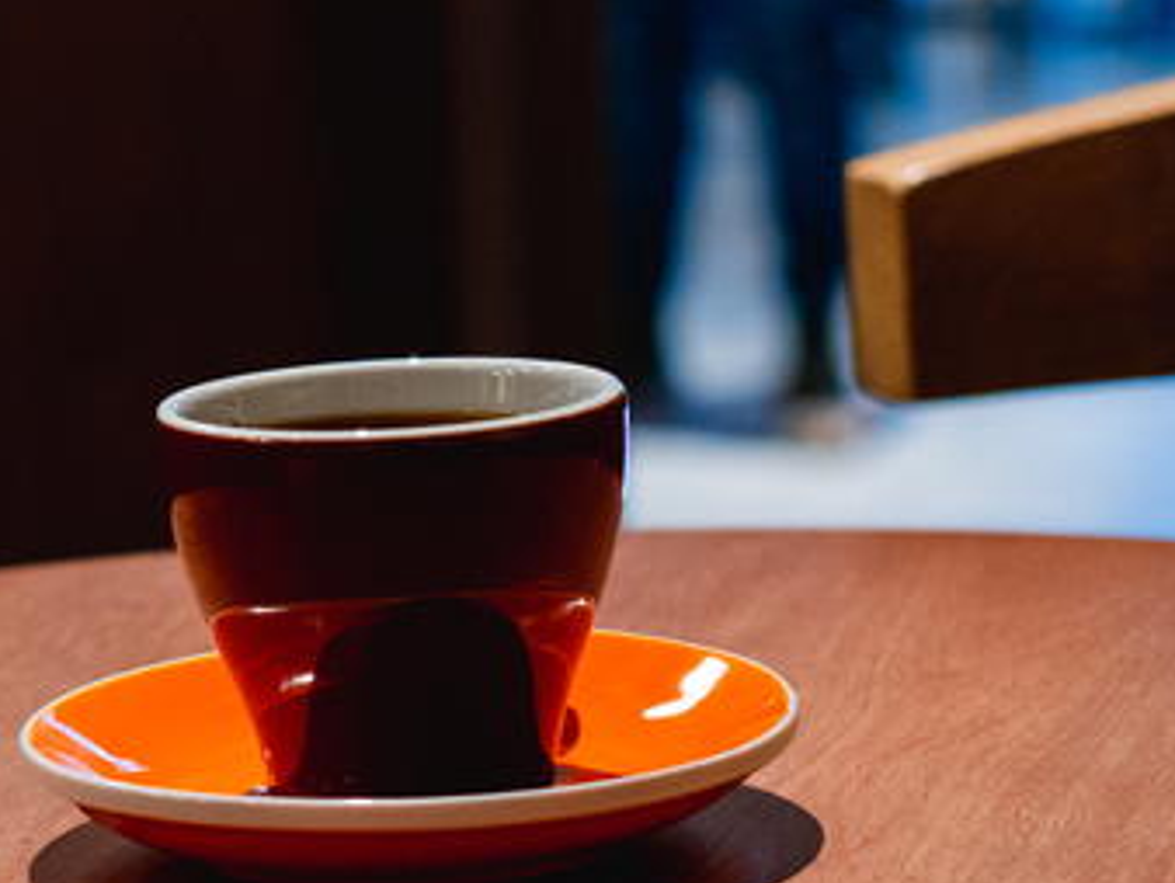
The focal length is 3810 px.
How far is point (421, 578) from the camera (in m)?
0.816
